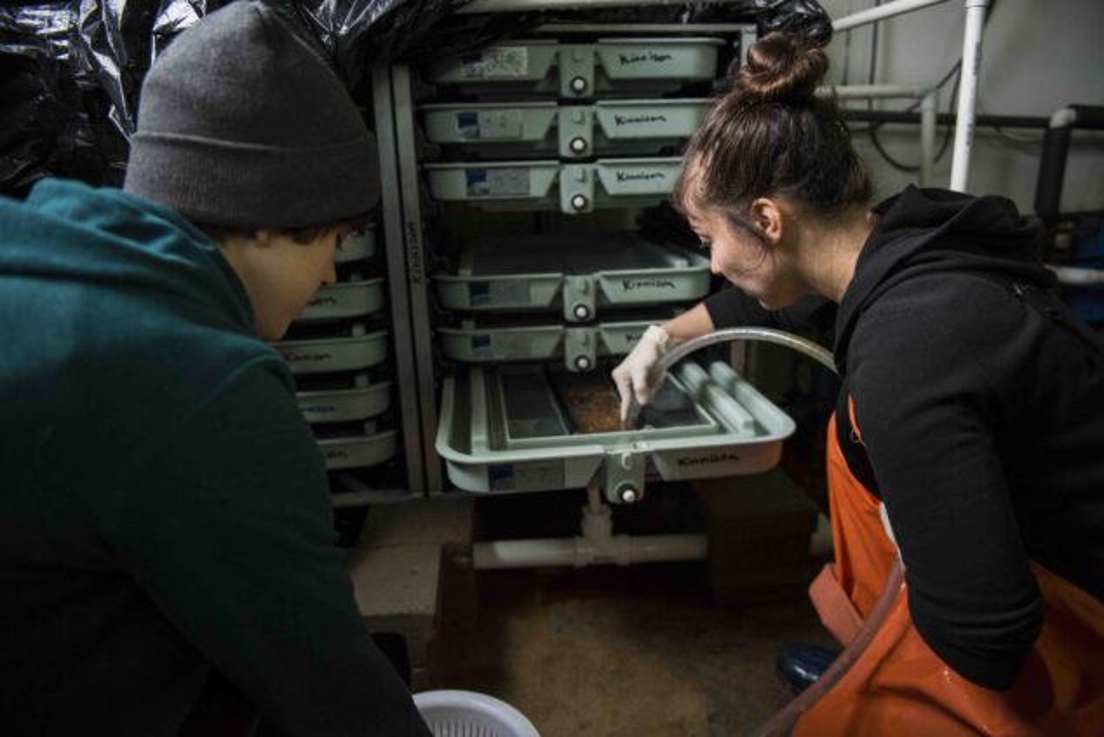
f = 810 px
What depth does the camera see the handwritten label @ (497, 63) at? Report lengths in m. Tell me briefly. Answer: Around 1.32 m.
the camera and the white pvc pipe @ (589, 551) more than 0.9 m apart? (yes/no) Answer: yes
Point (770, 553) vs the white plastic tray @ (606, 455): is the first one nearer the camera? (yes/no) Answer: no
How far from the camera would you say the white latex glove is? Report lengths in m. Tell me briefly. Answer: 1.36 m or so.
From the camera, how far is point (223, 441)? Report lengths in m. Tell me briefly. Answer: That's 0.65 m.
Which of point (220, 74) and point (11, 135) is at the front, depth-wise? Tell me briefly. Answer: That would be point (220, 74).
